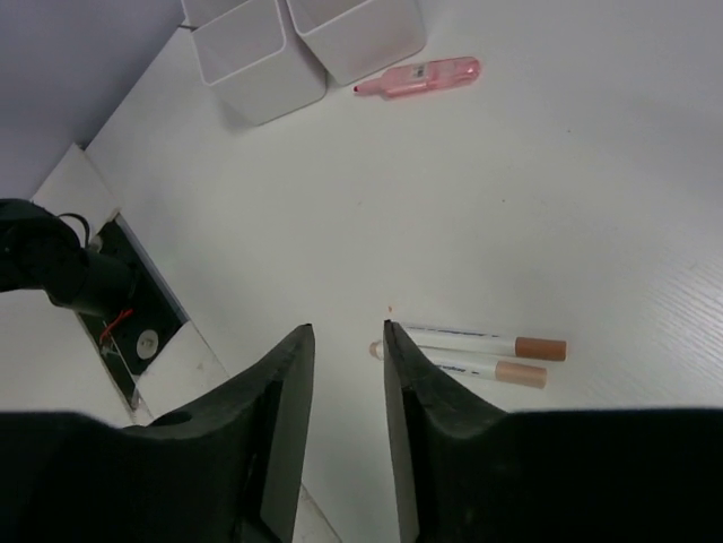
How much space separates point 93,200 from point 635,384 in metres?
0.61

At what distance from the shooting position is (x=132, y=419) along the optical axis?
1.421 ft

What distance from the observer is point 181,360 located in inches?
16.67

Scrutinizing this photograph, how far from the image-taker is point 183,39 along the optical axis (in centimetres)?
58.6

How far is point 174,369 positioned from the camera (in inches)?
16.68

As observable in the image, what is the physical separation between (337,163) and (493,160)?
0.465 feet

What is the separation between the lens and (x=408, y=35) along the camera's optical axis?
1.260 ft

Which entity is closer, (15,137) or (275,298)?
(275,298)

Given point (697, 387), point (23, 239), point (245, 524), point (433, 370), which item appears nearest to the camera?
point (245, 524)

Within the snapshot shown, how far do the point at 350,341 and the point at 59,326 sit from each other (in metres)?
0.40

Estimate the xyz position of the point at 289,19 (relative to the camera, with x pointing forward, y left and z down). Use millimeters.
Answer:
(382, 64, -220)

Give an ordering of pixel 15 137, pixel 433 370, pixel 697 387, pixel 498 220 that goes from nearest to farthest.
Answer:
pixel 433 370 < pixel 697 387 < pixel 498 220 < pixel 15 137

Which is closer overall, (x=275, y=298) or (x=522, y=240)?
(x=522, y=240)

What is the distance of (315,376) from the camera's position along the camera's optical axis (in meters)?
0.36

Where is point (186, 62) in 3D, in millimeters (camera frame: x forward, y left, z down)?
(566, 226, -271)

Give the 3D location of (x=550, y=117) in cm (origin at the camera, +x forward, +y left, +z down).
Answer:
(32.9, -13.9, -11.7)

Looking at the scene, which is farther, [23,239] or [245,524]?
[23,239]

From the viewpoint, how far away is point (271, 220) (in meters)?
0.43

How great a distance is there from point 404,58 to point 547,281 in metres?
0.25

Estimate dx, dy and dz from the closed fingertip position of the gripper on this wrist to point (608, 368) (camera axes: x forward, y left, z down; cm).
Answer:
(11.9, -15.3, 3.7)

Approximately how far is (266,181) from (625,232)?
1.038 ft

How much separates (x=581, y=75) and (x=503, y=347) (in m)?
0.21

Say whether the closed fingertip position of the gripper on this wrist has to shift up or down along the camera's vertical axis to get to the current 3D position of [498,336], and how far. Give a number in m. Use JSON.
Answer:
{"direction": "down", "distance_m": 0.023}

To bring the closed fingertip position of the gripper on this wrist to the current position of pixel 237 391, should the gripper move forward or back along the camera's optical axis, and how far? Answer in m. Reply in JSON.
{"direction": "back", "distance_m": 0.060}

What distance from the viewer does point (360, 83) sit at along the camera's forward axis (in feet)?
1.39

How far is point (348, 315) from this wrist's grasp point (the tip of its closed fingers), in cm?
21.1

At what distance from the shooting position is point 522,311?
0.30m
